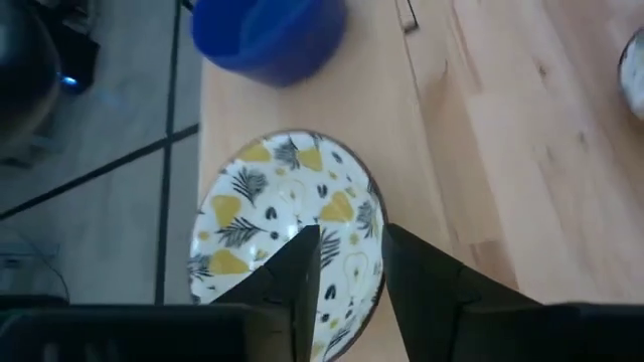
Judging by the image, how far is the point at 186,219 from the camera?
1851mm

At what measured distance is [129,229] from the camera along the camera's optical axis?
210.5 centimetres

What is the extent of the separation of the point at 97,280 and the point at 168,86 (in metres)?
1.405

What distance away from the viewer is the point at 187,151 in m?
2.023

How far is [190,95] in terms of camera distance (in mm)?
2168

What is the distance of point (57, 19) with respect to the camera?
9.354 feet

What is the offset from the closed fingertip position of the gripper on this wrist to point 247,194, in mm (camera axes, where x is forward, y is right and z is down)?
(88, -57, -13)

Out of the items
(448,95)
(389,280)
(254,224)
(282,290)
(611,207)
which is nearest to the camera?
(282,290)

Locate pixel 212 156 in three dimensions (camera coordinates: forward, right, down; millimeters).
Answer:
(290, -99, -25)

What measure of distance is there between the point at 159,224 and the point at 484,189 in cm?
202.8

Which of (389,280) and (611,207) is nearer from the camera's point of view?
(389,280)

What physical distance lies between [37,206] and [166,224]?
6.288 feet

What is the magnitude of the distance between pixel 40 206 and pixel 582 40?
3.808 meters

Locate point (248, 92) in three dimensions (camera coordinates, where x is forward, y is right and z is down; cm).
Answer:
(28.8, -6.7, -8.1)

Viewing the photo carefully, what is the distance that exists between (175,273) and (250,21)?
179.2cm

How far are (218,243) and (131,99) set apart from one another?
9.472 ft

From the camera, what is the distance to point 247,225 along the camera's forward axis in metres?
0.202

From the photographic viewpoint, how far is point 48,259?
2.542 m

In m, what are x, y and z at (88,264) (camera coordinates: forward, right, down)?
(2.241, -1.641, 0.563)

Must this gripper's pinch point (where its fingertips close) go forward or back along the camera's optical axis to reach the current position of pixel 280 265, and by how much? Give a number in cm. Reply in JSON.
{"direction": "back", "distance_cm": 3.6}

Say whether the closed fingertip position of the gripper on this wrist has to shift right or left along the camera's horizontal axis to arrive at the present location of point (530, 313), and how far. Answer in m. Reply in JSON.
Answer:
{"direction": "right", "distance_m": 0.017}

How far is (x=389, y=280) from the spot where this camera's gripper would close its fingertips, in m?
0.018

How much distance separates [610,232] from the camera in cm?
25.6

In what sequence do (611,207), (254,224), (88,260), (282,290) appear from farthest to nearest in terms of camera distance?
(88,260) > (611,207) > (254,224) > (282,290)

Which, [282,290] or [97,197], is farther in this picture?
[97,197]

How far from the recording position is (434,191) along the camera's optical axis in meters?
0.188
